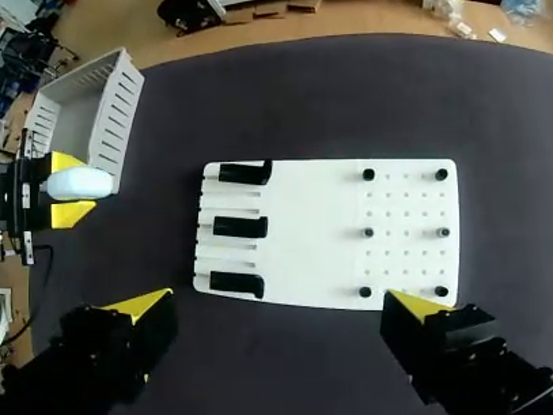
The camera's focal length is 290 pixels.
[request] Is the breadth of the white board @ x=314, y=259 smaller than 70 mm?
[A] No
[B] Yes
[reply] [A] No
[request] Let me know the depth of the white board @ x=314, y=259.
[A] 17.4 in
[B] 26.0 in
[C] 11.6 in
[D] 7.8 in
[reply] [C] 11.6 in
